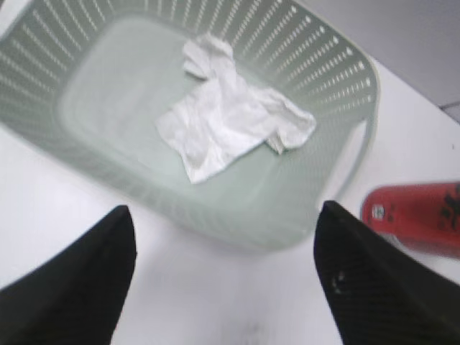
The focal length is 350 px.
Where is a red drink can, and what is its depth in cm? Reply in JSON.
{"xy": [417, 215], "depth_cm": 23.8}
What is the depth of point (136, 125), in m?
0.271
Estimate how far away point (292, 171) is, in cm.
26.7
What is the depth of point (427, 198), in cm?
23.3
